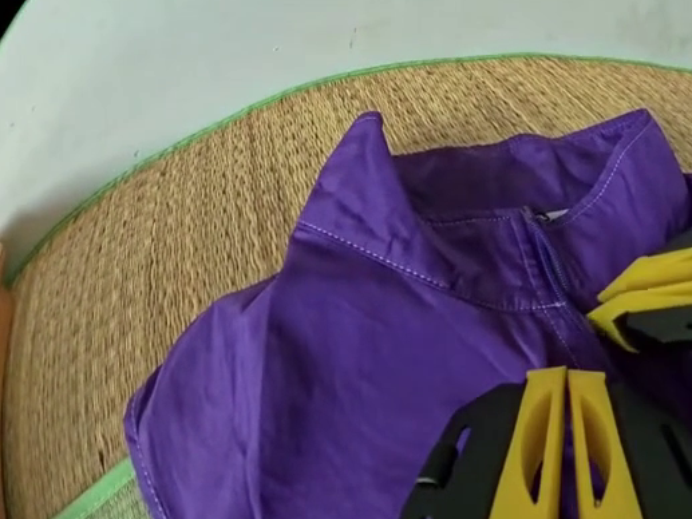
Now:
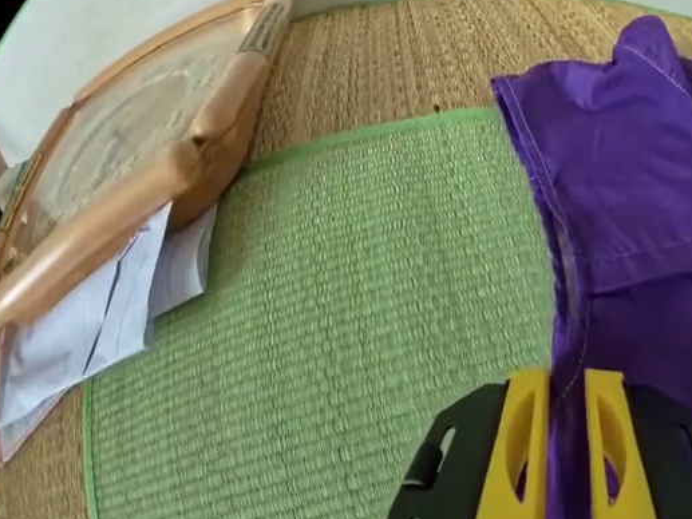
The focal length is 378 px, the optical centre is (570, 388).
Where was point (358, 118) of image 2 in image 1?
[52, 487]
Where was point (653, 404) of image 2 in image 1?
on the gripper
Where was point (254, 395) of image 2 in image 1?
out of view
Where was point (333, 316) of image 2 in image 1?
out of view
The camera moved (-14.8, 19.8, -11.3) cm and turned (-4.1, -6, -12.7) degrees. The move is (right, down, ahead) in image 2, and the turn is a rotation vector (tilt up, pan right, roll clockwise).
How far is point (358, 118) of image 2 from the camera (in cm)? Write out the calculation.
In image 1: (52, 487)
Lens distortion: too large to triangulate
Depth by eye: about 22.6 cm
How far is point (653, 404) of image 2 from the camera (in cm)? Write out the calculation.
In image 1: it moves with the camera, so can't triangulate
Depth by eye: about 10.7 cm
